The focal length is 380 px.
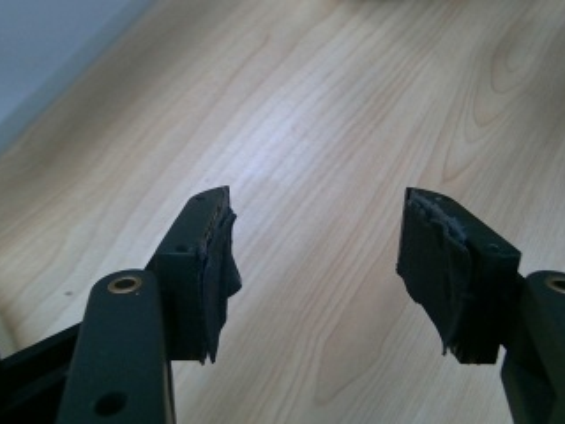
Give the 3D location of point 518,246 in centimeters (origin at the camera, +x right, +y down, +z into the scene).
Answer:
(12.0, 1.8, 19.6)

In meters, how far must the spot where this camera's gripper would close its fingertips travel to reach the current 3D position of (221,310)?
0.039

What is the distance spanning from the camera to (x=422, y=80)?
22.8 centimetres

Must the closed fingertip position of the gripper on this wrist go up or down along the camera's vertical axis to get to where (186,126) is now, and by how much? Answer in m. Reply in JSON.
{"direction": "up", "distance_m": 0.046}

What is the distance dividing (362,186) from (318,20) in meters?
0.113

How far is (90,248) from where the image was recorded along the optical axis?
168 millimetres

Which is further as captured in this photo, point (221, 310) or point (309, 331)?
point (309, 331)

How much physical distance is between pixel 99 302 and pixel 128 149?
0.137m

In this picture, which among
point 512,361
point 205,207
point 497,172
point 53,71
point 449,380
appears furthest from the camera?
point 497,172

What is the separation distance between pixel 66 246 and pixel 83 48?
0.342 ft

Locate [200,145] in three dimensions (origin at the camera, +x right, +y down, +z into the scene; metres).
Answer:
(-0.042, -0.033, 0.194)

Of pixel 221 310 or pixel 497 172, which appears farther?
pixel 497 172

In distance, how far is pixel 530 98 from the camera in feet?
0.767

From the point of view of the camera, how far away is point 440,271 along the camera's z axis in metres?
0.084

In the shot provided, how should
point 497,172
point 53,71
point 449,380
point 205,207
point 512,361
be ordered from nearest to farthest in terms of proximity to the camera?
point 512,361 → point 205,207 → point 449,380 → point 53,71 → point 497,172

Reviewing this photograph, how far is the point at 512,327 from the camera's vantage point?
73 millimetres

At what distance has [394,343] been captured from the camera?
170 mm

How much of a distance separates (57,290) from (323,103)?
16.0 centimetres

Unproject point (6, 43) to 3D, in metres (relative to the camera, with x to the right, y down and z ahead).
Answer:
(-0.141, -0.086, 0.193)

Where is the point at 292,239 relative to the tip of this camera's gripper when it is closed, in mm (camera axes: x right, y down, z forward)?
(-4, 11, 70)

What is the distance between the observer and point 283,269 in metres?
0.176

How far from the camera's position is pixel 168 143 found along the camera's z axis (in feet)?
0.628

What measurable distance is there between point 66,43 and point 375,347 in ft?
0.702

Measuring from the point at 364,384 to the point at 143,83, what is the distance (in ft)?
0.599

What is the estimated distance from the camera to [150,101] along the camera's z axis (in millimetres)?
199

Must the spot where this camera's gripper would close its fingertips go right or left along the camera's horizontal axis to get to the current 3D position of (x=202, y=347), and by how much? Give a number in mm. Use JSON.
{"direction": "left", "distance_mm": 25}

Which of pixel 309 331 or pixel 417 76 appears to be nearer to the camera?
pixel 309 331
